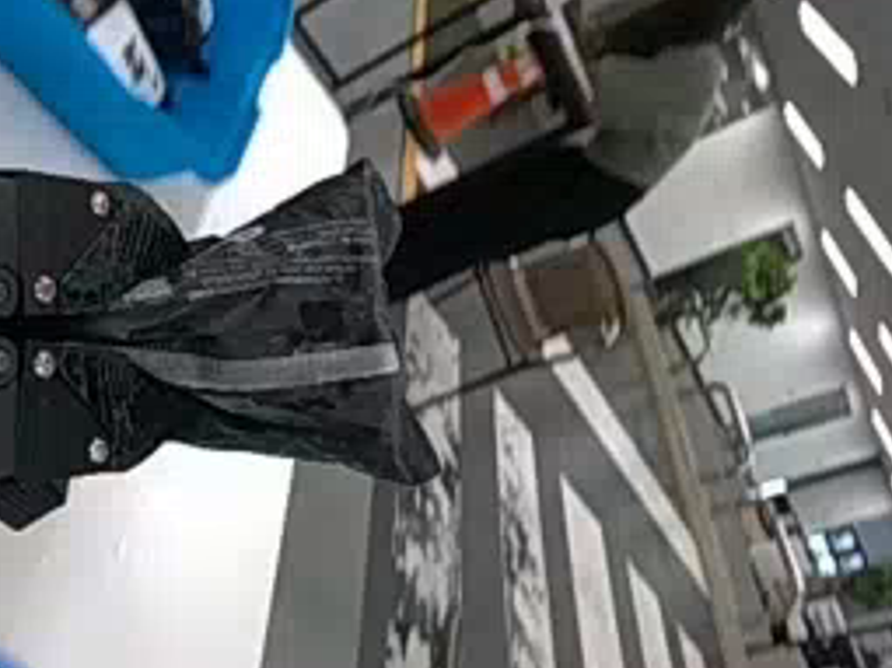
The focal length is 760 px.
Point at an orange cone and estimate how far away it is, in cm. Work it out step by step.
Pixel: (449, 106)
Opposite edges: (410, 132), (513, 59)
Apparent size = sqrt((513 - 410)**2 + (132 - 59)**2) = 126 px
Physical size ~ 51.6 cm
Depth = focal length * physical size / apparent size = 760 * 51.6 / 126 = 311.2 cm
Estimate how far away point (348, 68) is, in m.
3.07
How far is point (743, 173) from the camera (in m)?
6.52
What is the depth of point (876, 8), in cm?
438.4
